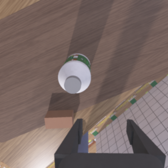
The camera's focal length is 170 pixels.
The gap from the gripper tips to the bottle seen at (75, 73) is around 15.4 cm.
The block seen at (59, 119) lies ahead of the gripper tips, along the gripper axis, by 23.9 cm.
